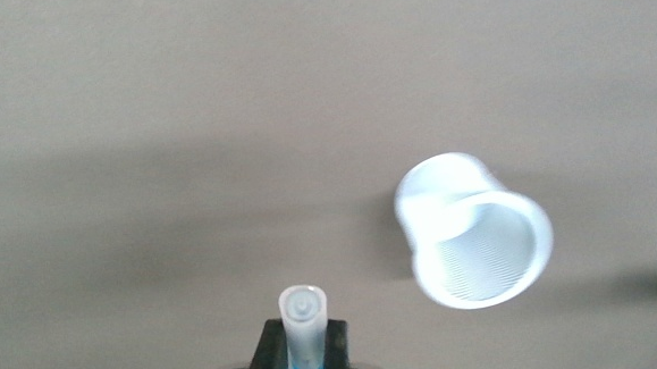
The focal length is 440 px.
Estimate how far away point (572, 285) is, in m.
0.438
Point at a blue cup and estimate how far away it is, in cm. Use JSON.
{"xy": [476, 233], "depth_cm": 38.6}
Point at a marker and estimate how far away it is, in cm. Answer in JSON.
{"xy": [305, 346], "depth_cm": 14.9}
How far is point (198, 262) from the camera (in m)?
0.396
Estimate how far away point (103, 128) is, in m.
0.344
